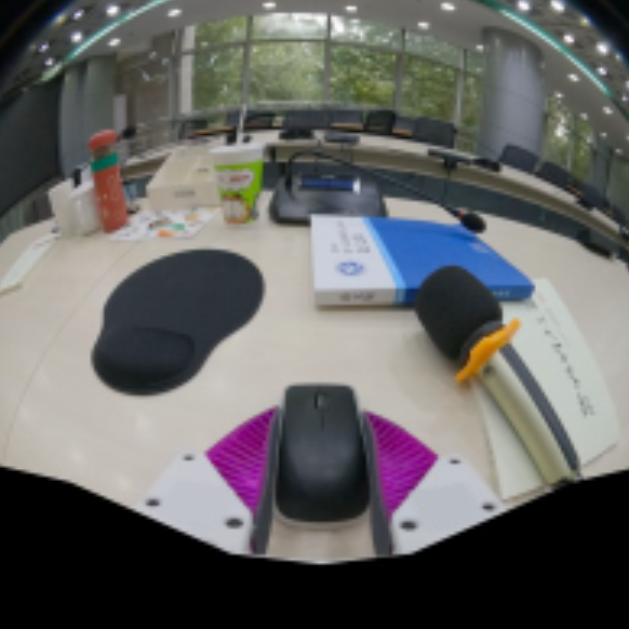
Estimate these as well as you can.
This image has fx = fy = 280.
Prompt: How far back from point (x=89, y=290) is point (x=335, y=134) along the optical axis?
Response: roughly 1.064 m

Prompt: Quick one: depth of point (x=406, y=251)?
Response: roughly 0.348 m

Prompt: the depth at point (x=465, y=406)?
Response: roughly 0.208 m

